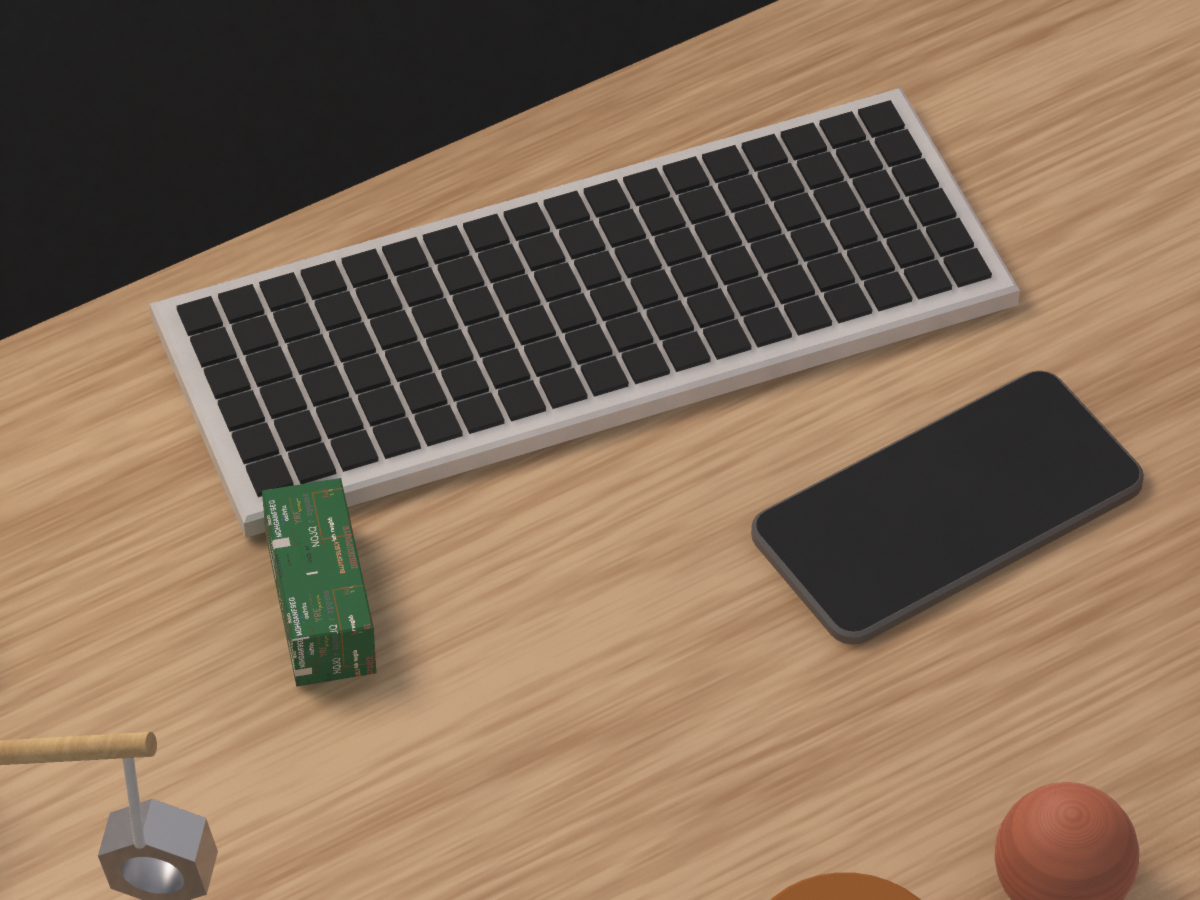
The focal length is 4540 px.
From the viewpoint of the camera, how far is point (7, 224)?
92.77 inches

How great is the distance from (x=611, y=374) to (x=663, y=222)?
0.09 m

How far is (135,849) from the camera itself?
143.1cm

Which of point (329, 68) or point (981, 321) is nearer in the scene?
point (981, 321)

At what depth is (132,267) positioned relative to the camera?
2.44m

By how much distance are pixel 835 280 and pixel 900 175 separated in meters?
0.07

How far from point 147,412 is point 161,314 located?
4.6cm

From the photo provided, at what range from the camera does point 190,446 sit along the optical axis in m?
1.95

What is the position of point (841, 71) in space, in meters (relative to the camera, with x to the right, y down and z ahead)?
(0.111, -0.174, 2.089)

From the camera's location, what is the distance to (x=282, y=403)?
1.94 m

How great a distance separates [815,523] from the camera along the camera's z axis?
1.92 metres

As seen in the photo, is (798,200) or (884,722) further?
(798,200)

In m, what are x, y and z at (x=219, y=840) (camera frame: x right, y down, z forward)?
(-0.153, 0.157, 1.825)

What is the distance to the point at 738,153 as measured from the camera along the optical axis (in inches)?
80.10

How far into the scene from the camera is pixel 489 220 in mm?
2009

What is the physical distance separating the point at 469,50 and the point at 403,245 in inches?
18.78

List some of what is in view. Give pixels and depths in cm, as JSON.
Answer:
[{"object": "nut", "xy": [163, 855], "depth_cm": 143.1}, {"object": "phone", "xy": [946, 506], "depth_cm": 192.1}]

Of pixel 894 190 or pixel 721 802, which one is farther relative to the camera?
pixel 894 190
